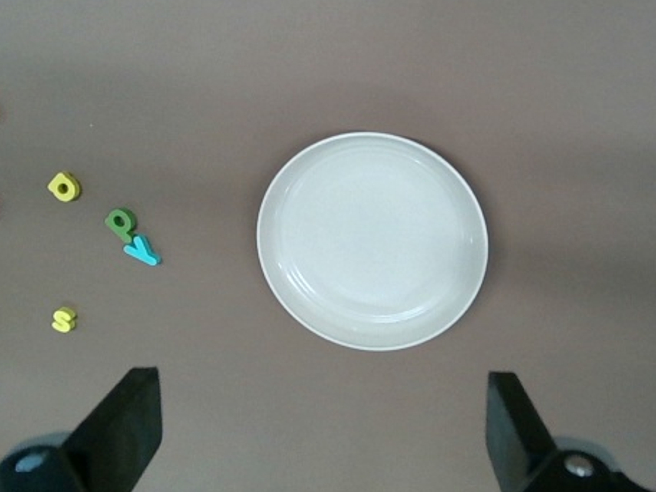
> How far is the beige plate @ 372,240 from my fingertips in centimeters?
Approx. 32.9 cm
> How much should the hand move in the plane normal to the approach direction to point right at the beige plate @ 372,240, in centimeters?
Right 2.0 cm, down 3.0 cm
